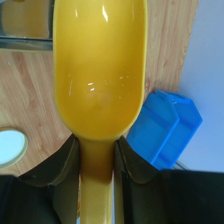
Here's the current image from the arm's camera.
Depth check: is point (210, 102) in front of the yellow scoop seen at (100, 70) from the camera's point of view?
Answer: Nope.
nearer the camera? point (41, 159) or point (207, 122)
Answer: Point (41, 159).
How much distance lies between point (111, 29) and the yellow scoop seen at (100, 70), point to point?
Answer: 1.0 inches.
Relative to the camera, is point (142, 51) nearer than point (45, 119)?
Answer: Yep.
